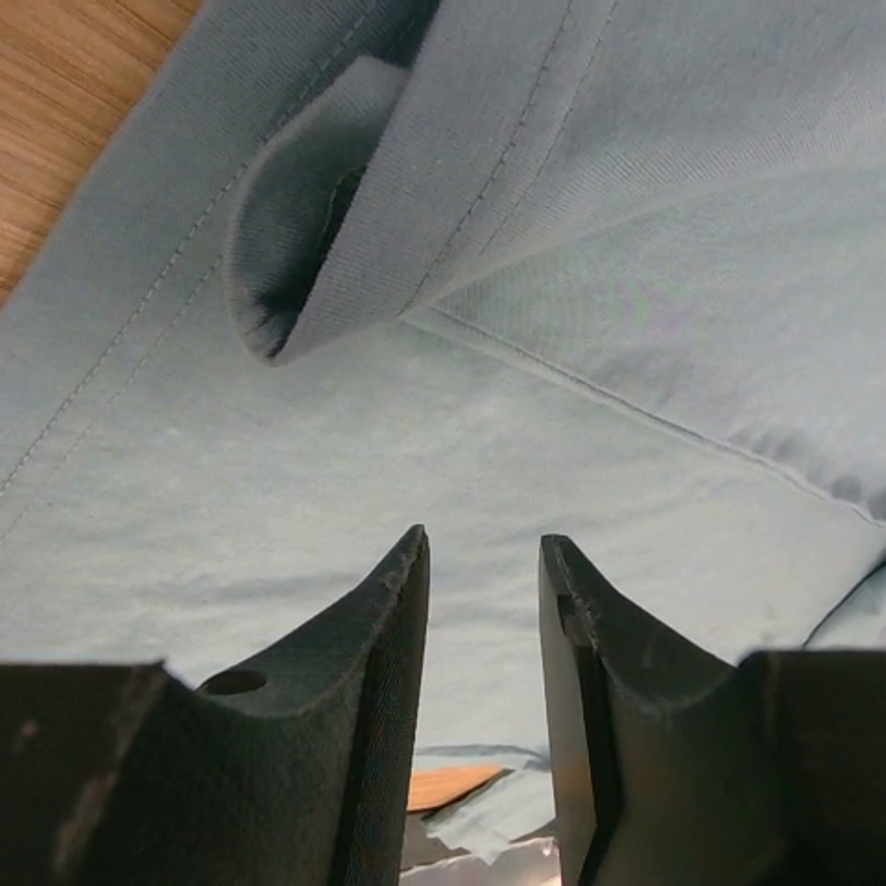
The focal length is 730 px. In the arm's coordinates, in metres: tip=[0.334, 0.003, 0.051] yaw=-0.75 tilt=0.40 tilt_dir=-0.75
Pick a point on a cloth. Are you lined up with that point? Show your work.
Cloth: at (706, 290)
Going straight down, the gripper lands at: (427, 413)
Offset right in the image ≈ 0.071 m
Offset up in the image ≈ 0.017 m
Image right, in the arm's axes = (cos(yaw), sin(yaw)) = (cos(-0.75), sin(-0.75)) = (0.732, -0.682)
Image up, in the arm's axes = (-sin(yaw), cos(yaw)) = (0.682, 0.732)
Move = offset right × image right + offset up × image up = 0.071 × (0.732, -0.682) + 0.017 × (0.682, 0.732) = (0.064, -0.036) m
New position = tip + move = (0.334, 0.003) + (0.064, -0.036) = (0.398, -0.033) m
Length of the move = √(0.064² + (-0.036)²) = 0.073 m
Lined up (within 0.02 m)? 0.073 ≥ 0.02, so no
